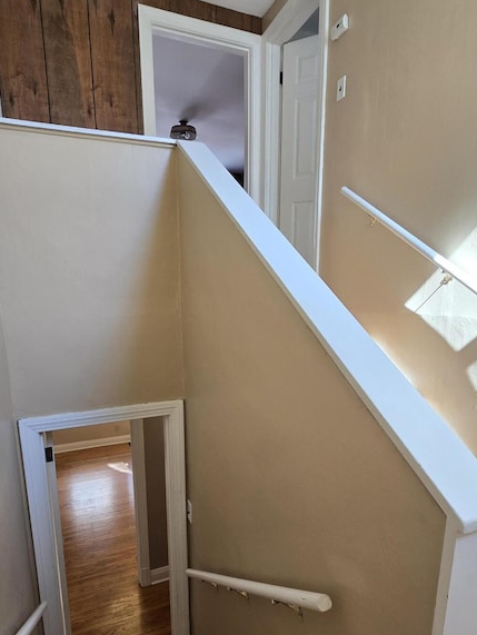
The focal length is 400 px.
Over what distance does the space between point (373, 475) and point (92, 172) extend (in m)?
1.66

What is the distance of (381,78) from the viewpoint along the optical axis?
2.08 m

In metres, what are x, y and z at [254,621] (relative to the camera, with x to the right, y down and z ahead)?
(0.06, 1.15, 1.36)

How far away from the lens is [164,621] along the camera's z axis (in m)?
2.74

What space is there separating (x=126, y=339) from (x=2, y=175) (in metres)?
0.83

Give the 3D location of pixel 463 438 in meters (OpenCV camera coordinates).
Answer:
(0.90, 0.50, 1.57)

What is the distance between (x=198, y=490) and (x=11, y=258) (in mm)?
1383

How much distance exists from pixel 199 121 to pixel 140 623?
493 cm

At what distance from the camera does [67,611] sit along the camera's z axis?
2043mm

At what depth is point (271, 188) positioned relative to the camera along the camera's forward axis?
126 inches

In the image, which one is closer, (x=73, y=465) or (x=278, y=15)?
(x=278, y=15)

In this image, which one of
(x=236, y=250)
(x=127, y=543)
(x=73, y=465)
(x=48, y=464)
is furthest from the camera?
(x=73, y=465)

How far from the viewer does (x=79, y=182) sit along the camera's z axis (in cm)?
179

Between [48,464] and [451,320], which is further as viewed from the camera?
[48,464]

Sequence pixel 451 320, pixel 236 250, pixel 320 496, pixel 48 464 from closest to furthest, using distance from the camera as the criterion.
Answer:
pixel 320 496 < pixel 236 250 < pixel 451 320 < pixel 48 464

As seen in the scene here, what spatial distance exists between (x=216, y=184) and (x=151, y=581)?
321 cm

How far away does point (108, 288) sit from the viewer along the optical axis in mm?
1878

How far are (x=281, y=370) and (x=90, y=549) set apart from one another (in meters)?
3.47

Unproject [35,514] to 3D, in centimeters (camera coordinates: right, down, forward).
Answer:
(-97, 94, 175)

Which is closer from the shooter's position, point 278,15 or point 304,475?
point 304,475

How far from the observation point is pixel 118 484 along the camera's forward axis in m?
4.55

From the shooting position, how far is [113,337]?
190 cm
